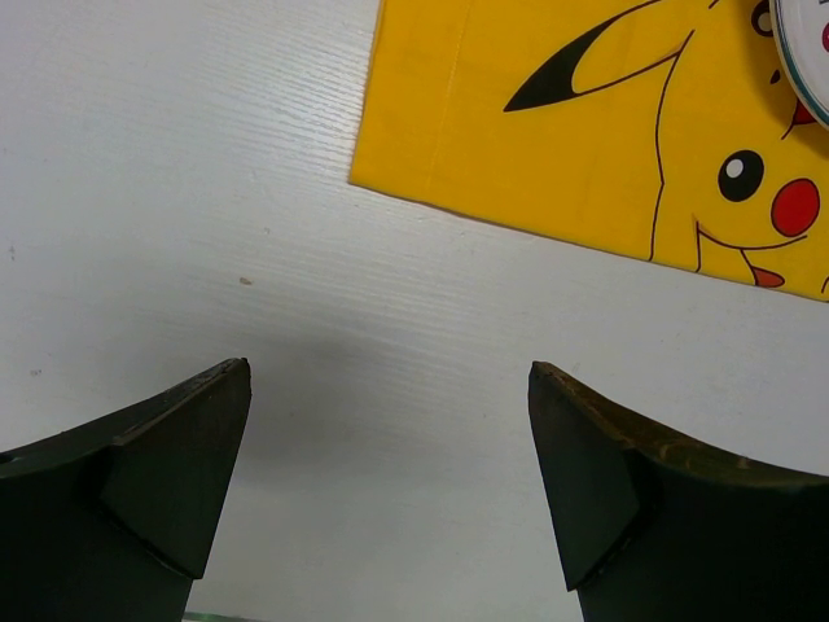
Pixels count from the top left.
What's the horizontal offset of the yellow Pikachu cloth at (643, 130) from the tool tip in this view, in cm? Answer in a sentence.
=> The sideways correction needed to align the end effector with the yellow Pikachu cloth at (643, 130) is 13.8cm to the right.
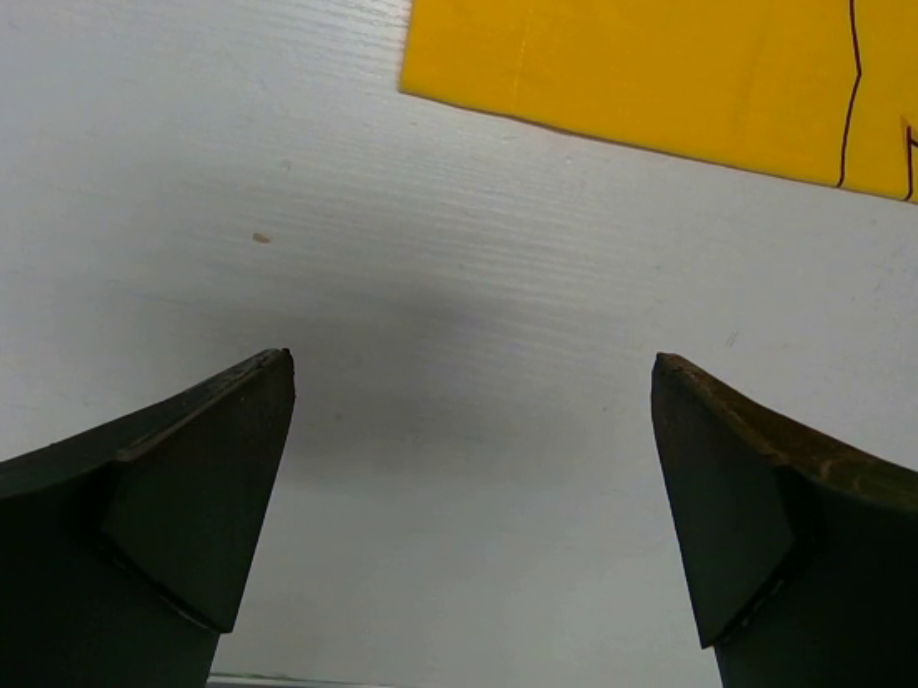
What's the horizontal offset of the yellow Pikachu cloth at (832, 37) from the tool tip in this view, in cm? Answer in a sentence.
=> The sideways correction needed to align the end effector with the yellow Pikachu cloth at (832, 37) is 13.6cm to the right.
